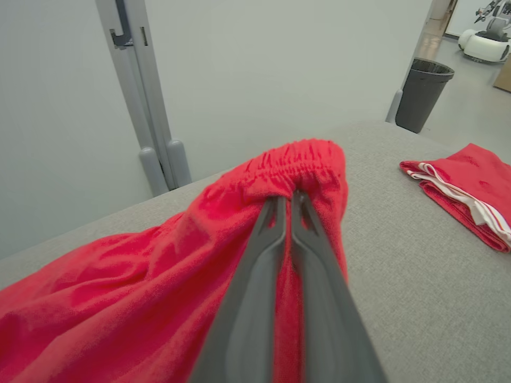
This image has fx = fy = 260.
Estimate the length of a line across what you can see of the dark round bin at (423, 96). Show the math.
Physical size ≈ 16.9 cm
Endpoints: (403, 88), (436, 101)
Apparent size = √((436 − 403)² + (101 − 88)²) = 35 px
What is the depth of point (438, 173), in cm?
39.3
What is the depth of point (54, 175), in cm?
54.1
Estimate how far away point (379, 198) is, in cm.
37.0
